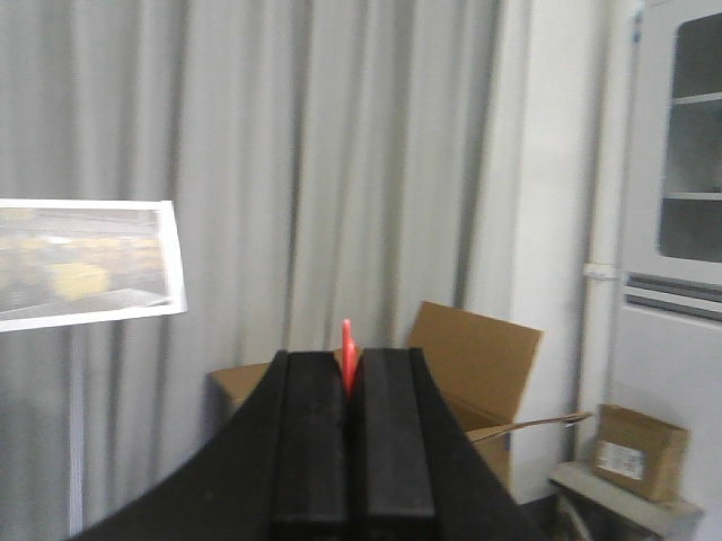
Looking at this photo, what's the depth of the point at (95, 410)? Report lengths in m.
1.29 m

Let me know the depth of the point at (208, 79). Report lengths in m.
1.43 m

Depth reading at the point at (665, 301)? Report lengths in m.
1.58 m

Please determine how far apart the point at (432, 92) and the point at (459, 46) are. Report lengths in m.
0.17 m

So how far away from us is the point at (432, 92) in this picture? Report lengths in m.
1.68 m

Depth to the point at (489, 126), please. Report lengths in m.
1.74 m

